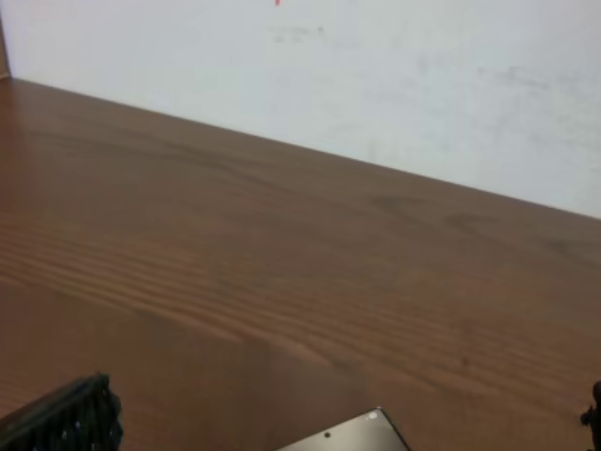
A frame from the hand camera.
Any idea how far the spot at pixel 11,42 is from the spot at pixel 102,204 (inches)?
14.4 inches

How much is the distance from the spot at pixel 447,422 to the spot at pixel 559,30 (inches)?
17.2 inches

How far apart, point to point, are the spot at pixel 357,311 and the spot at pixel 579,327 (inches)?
7.8 inches

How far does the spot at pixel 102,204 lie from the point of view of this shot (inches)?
18.0 inches

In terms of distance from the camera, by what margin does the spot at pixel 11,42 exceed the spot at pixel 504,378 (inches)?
13.8 inches

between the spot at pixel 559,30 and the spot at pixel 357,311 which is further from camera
the spot at pixel 559,30

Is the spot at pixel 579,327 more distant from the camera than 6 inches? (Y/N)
Y

